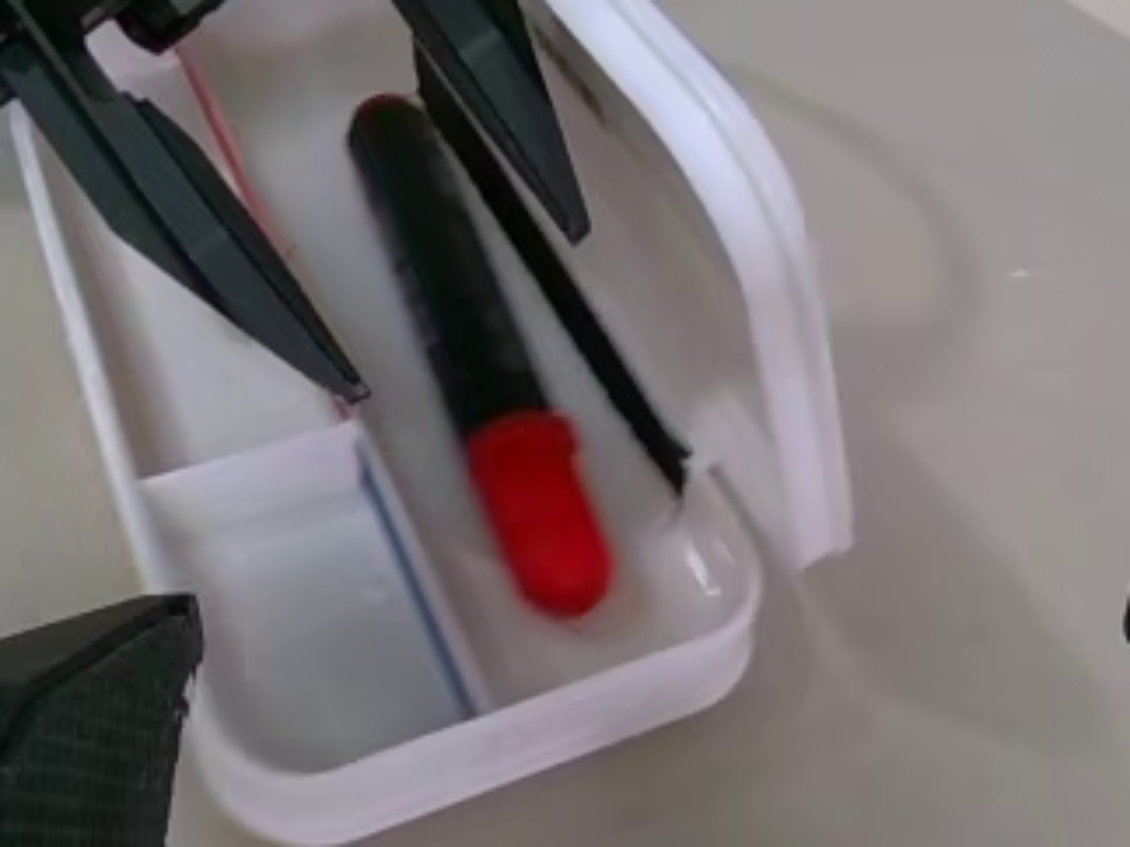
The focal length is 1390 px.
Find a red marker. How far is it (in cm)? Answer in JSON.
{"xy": [523, 449], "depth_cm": 22.5}
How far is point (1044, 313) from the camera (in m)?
0.282
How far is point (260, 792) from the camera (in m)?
0.190
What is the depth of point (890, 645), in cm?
22.3
